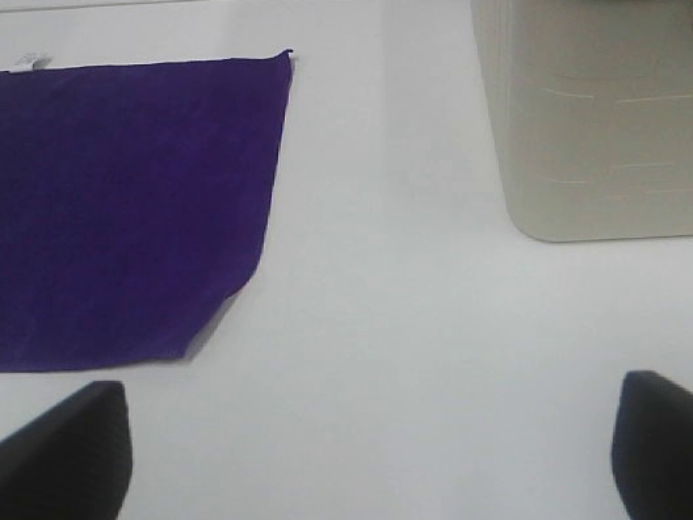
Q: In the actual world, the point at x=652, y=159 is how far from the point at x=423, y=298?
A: Approx. 6.2 inches
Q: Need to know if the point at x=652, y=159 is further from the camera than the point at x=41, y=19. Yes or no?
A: No
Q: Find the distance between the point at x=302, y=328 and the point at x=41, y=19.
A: Approx. 19.8 inches
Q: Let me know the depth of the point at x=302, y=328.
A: Approx. 16.4 inches
